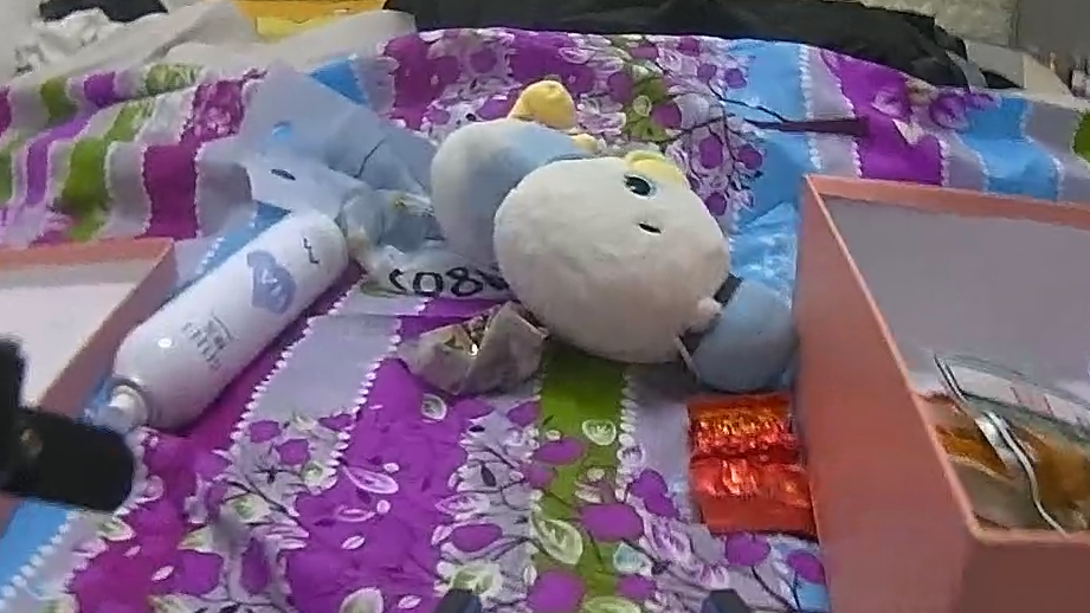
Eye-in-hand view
> Is the plush toy at x=606, y=246 wider than a width of 20 centimeters?
Nope
> In relation to the crinkled red foil packet at x=743, y=450, is the white tube at x=185, y=354 right or left in the image?
Left
> Determine if the plush toy at x=606, y=246 sits right or left of the white tube at x=185, y=354 in the picture.
Right
> The plush toy at x=606, y=246 won't move. To reach it, does the white tube at x=185, y=354 go up or down in the image?
Up
> Looking from the white tube at x=185, y=354 in the image, is the crinkled red foil packet at x=743, y=450 up or down?
Down
